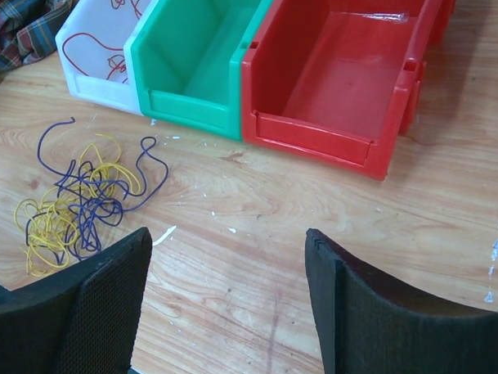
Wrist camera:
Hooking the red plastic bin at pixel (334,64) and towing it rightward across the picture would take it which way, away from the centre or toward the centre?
away from the centre

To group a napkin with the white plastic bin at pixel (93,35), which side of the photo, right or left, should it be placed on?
left

